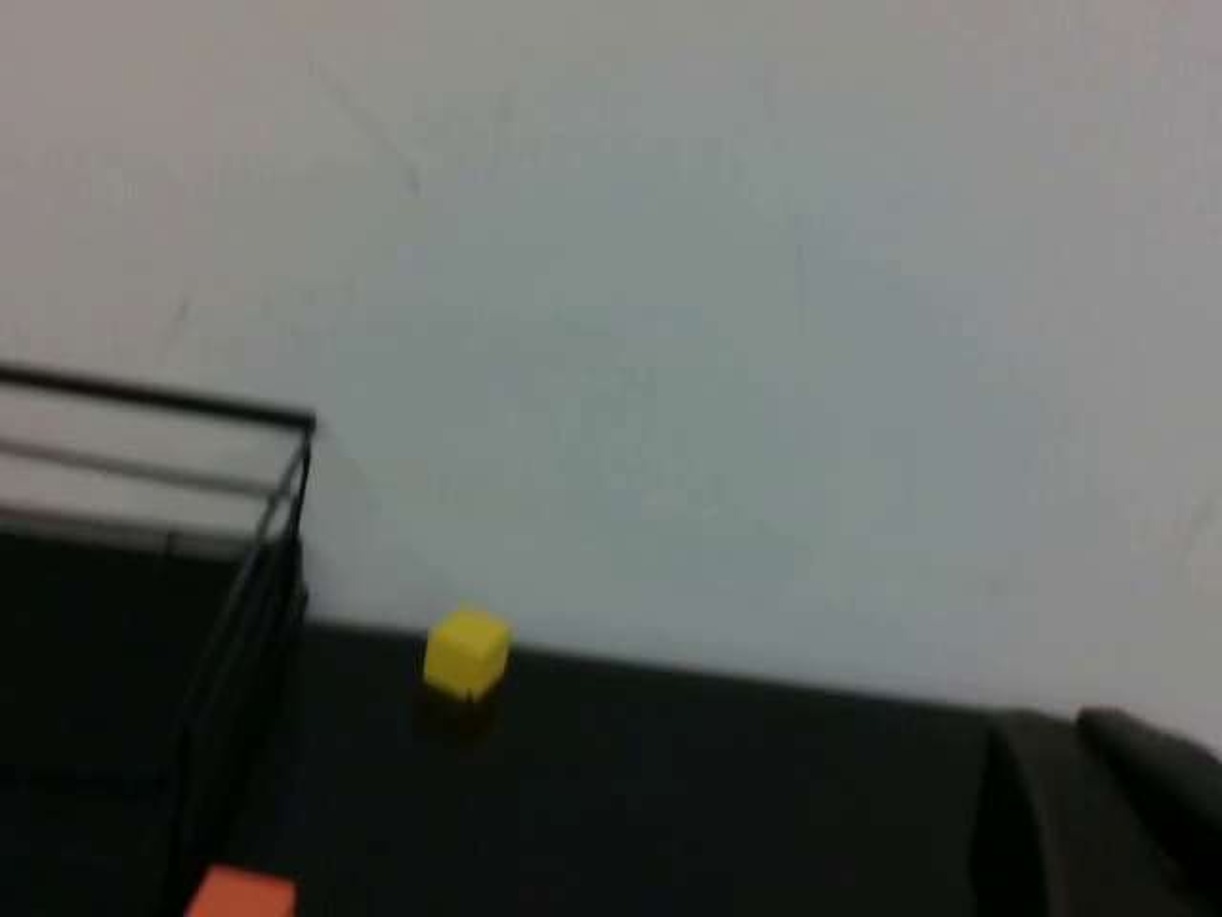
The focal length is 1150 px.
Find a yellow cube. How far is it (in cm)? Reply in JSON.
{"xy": [463, 654], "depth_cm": 65.9}
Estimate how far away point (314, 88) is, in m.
0.57
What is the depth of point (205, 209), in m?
0.60
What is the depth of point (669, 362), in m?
0.65
